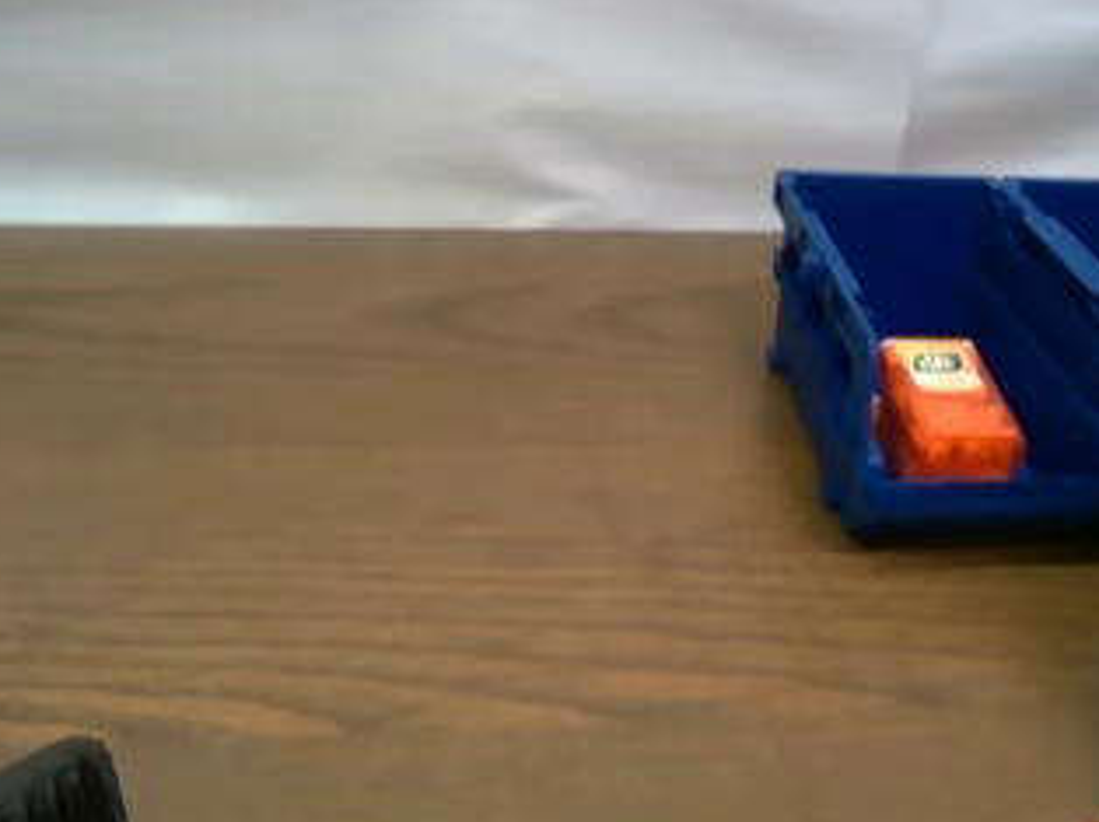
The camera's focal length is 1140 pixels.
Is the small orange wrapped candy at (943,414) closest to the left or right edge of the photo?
right

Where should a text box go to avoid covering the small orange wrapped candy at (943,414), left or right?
left

